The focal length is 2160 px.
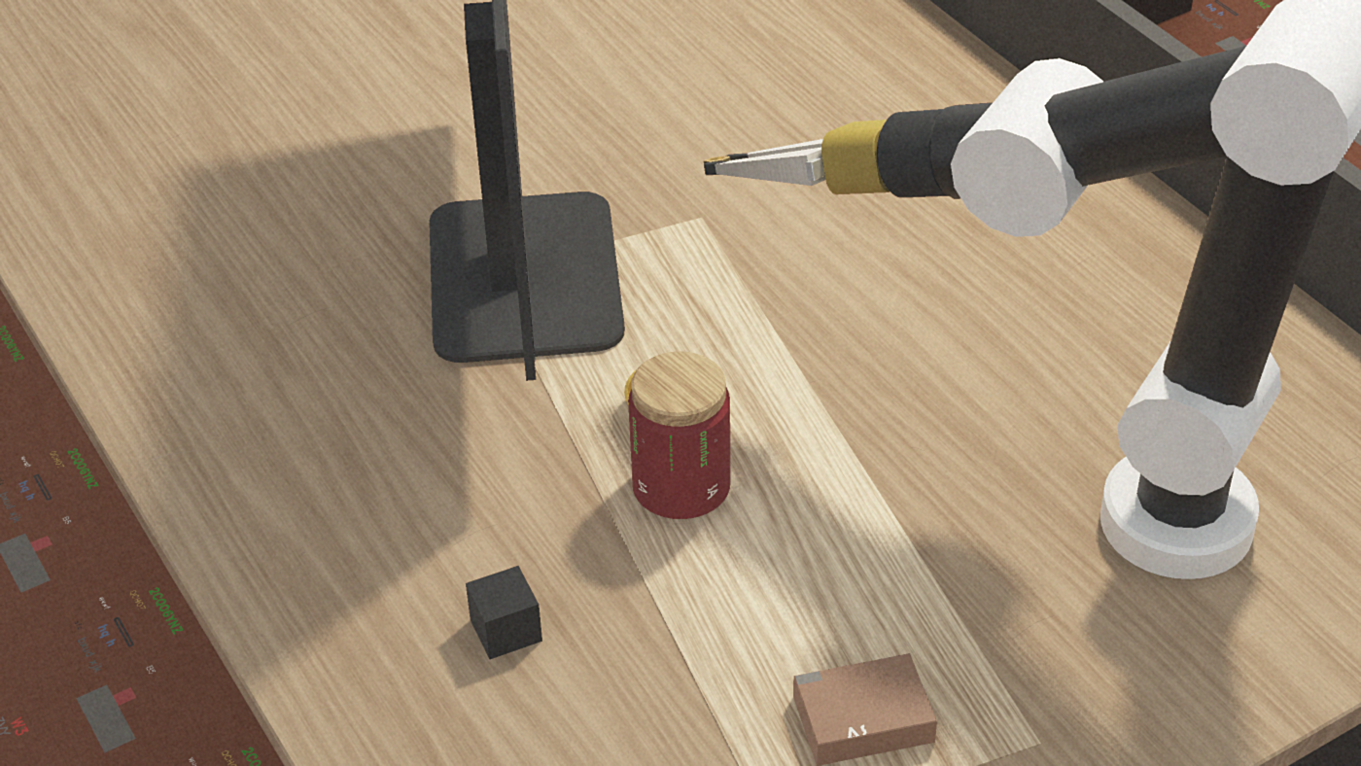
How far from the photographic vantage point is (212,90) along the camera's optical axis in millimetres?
2198

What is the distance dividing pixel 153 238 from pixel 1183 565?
992 mm

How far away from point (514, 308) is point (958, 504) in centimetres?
44.2

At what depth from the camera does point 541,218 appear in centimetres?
201.8

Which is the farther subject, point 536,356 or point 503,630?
point 536,356

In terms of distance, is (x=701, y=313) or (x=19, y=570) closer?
(x=701, y=313)

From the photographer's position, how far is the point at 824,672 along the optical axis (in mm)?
1596

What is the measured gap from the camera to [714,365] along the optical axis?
67.06 inches

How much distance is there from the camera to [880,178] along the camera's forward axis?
1640 millimetres

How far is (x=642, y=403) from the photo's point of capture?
167.5 centimetres

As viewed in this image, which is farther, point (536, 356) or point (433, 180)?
point (433, 180)

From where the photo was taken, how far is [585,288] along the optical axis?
6.378 feet

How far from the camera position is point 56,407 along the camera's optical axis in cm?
276.3

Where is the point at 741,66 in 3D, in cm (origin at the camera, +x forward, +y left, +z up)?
(221.1, -6.2, 32.4)

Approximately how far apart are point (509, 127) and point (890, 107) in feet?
2.30

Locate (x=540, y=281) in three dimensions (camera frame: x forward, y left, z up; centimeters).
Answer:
(195.2, 12.6, 9.2)

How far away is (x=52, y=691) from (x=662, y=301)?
0.94 m
